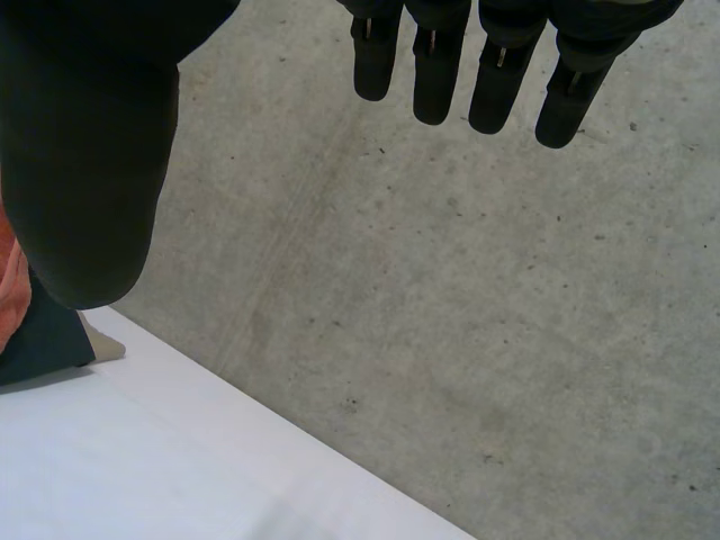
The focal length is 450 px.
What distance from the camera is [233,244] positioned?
2.300ft

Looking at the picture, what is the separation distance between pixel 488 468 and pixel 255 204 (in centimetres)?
51.6

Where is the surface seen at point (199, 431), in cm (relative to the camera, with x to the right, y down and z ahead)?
(-18.9, 19.9, 53.2)

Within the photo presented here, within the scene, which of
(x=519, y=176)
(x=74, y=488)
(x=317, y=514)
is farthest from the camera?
(x=519, y=176)

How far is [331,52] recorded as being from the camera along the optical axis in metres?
0.672

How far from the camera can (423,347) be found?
0.635 m

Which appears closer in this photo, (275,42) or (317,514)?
(317,514)

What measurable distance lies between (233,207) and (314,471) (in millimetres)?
407

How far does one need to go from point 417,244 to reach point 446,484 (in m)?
0.343

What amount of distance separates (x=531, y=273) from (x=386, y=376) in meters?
0.250

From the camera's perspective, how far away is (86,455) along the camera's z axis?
40.8cm

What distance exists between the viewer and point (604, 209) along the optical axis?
0.588m

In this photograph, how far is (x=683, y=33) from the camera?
1.877 feet

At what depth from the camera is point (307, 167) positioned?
677 millimetres

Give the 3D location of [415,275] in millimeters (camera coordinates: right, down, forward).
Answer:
(86, 12, 639)

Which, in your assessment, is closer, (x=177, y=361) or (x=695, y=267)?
(x=695, y=267)

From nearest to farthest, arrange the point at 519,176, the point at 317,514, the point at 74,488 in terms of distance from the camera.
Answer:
the point at 74,488 < the point at 317,514 < the point at 519,176

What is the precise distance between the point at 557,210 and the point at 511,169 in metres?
0.084

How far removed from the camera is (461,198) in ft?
2.060

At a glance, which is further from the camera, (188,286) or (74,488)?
(188,286)

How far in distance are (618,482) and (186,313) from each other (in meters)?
0.669

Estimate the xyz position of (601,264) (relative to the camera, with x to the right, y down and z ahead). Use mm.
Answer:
(327, -2, 587)

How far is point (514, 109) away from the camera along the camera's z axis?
0.615 metres
